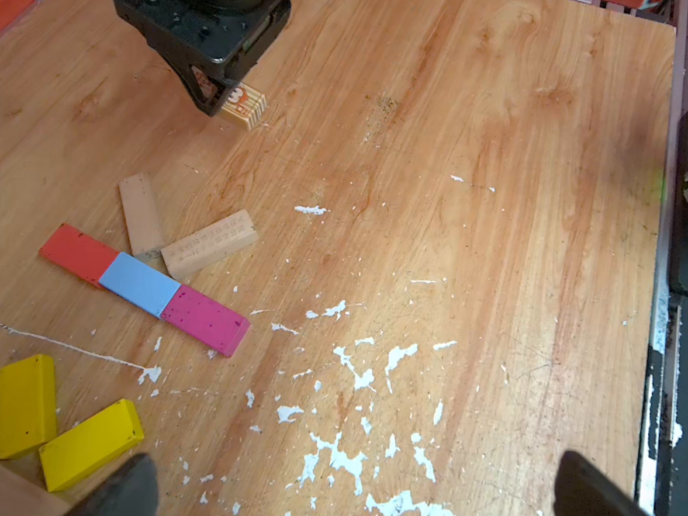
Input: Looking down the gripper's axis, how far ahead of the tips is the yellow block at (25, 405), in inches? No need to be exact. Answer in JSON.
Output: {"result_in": 5}
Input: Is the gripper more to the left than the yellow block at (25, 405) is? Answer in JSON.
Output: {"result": false}
